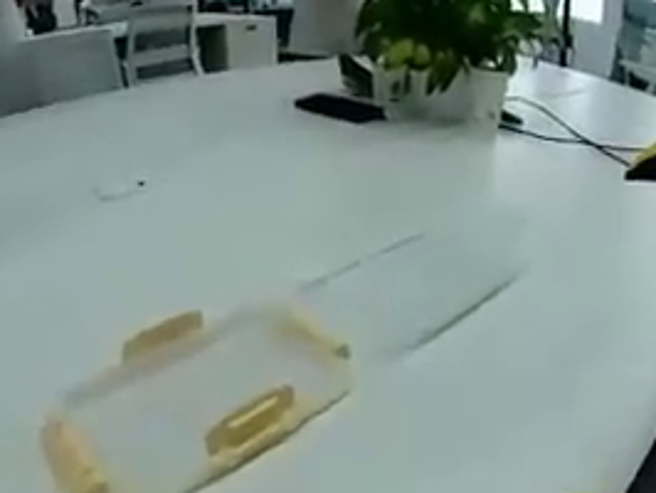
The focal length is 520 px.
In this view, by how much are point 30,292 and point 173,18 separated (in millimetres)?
3181

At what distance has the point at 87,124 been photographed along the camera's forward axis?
0.856 meters

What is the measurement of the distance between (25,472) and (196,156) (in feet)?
1.729

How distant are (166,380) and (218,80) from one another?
100.0 cm

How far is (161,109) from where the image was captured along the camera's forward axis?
94.0 cm

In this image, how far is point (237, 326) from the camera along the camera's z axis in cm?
37.8

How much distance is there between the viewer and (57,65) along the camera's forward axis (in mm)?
1034

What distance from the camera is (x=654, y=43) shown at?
261.9 cm

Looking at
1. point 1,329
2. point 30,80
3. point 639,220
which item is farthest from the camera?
point 30,80

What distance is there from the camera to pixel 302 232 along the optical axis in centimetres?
51.7

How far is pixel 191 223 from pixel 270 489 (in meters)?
0.326

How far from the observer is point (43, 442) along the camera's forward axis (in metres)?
0.264

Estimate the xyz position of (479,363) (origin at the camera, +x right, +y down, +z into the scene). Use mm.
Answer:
(111, 83, 359)

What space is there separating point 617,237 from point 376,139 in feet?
1.302

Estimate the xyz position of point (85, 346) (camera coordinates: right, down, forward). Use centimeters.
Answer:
(-17.5, 7.3, 34.6)

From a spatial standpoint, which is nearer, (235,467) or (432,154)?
(235,467)

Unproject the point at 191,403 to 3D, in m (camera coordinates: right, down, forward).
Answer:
(-0.084, 0.098, 0.308)

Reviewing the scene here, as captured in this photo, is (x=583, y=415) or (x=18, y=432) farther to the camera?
(x=583, y=415)

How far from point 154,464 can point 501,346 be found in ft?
0.852

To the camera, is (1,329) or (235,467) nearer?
(235,467)

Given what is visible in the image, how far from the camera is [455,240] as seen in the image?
0.520 metres

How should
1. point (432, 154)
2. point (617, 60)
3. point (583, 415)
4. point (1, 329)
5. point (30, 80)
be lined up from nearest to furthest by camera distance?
point (583, 415), point (1, 329), point (432, 154), point (30, 80), point (617, 60)

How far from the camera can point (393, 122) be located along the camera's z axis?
899mm
